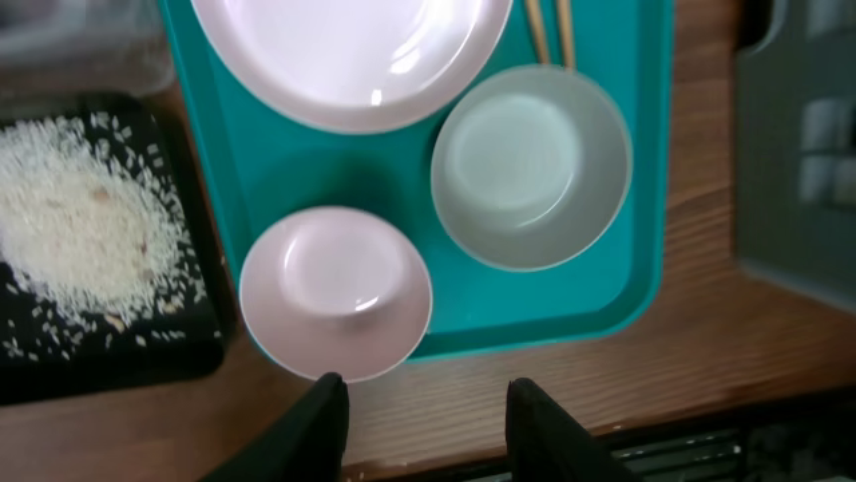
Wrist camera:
(1) Identify whether the black tray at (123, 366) is left or right of the gripper in the image.
Solution: left
(2) How far is it from the fingertips to the pink bowl at (337, 295)? Round it.
Solution: 23cm
(3) Tell me how much farther the gripper must advance to line up with the black tray. Round it.
Solution: 18cm
